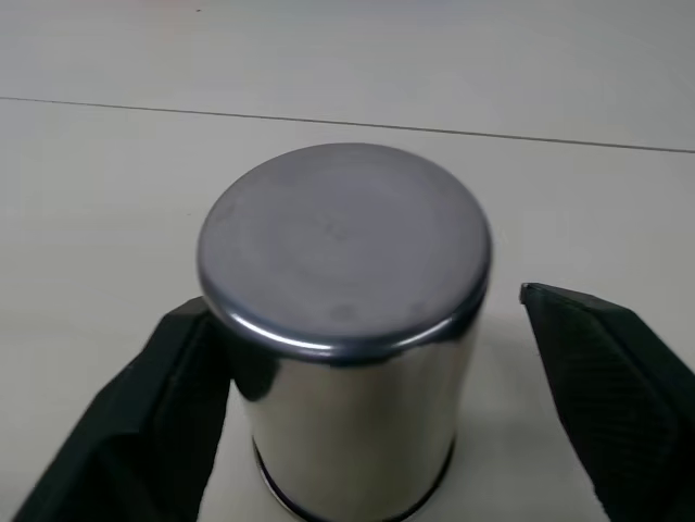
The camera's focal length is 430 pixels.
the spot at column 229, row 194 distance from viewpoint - 86mm
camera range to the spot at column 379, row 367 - 67mm
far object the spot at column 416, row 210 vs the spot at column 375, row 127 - the spot at column 375, row 127
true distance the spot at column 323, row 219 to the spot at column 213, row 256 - 21mm
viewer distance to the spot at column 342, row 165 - 90mm
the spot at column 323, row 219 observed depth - 81mm
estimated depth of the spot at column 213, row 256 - 75mm
